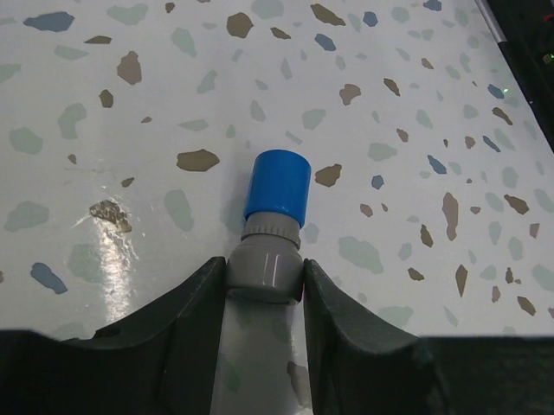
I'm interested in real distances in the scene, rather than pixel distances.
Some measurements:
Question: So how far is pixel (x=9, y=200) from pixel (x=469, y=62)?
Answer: 0.313 metres

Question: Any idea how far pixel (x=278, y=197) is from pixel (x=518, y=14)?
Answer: 0.305 metres

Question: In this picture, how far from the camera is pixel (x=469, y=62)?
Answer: 0.266 metres

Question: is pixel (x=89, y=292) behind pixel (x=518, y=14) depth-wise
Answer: no

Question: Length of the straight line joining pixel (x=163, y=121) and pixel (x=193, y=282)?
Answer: 0.096 metres

